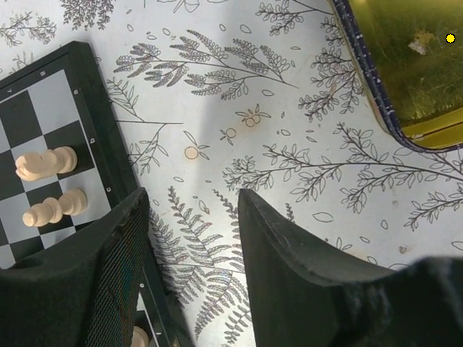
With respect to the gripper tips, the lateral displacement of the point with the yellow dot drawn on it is 0.116 m to the right.
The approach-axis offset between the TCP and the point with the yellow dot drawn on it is 0.062 m.
